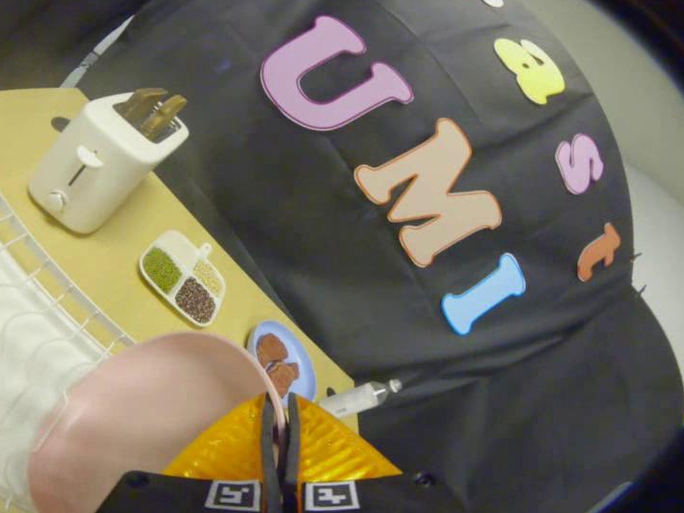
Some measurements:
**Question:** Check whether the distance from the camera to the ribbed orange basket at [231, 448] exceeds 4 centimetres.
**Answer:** yep

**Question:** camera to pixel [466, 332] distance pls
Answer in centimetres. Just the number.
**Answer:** 96.2

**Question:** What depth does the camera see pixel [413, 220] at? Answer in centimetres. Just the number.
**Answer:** 80.7

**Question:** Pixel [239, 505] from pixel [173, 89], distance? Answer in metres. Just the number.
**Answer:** 0.858

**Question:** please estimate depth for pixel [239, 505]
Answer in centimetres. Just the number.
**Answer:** 4.8

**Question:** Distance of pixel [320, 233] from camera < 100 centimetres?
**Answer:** yep

